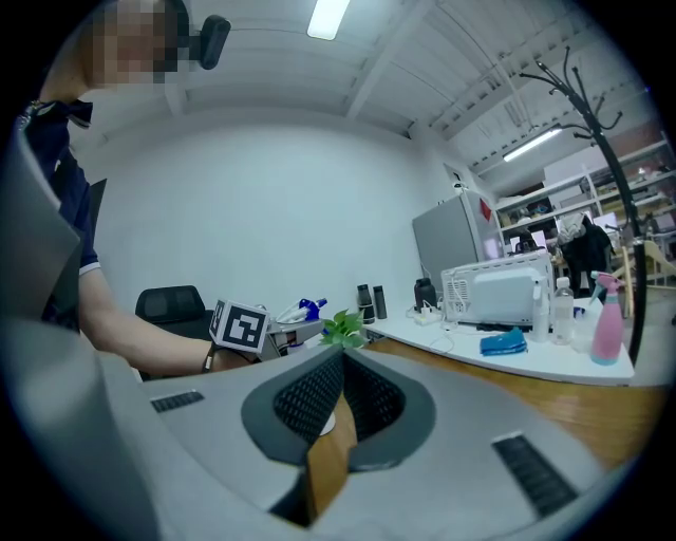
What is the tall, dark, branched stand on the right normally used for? It is normally used for hanging coats and other garments.
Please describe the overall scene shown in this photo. The photo shows an indoor room with pale walls, seen through a wide fisheye lens above a gripper with two dark, textured fingers. A person in a dark short-sleeved shirt stands on the left near a black chair, while a white surface on the right holds a white appliance, several bottles and a blue cloth. Shelves and a dark coat rack are visible in the background on the right.
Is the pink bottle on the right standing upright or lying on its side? Standing upright
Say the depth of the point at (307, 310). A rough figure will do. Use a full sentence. The camera sees the point at (307, 310) at a depth of 0.31 m.
